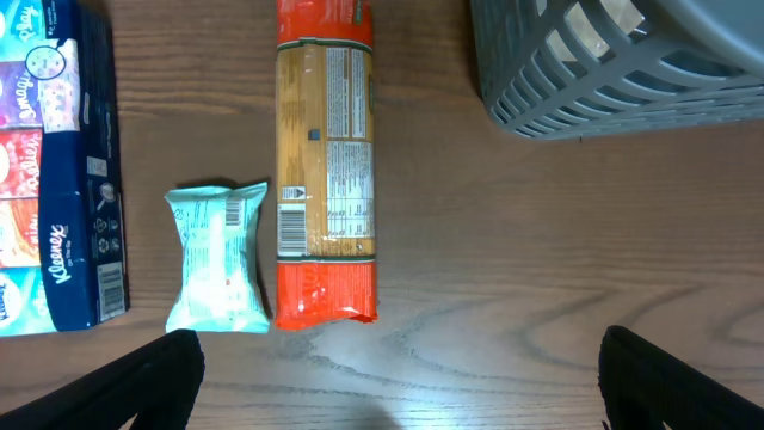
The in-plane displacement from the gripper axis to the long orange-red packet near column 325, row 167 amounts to 4.9 centimeters left and 3.3 centimeters down.
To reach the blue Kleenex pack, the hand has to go left.
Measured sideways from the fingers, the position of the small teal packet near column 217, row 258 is 13.6 centimeters left.
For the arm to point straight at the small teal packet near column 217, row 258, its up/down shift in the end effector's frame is 9.9 centimeters down.
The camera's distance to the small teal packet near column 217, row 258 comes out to 31.6 centimeters.
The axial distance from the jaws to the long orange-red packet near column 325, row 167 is 23.3 centimeters.
